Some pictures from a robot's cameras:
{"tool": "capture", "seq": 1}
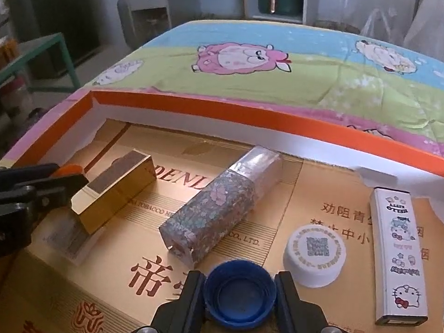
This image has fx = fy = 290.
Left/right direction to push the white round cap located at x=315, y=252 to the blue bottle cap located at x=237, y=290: left.
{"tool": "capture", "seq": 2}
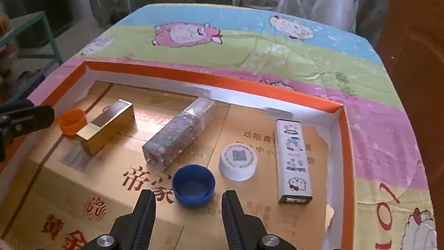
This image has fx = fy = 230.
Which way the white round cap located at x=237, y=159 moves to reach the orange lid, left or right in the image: left.
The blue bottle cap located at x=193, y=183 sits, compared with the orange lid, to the right in the photo.
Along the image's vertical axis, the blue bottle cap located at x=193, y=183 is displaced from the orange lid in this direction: down.
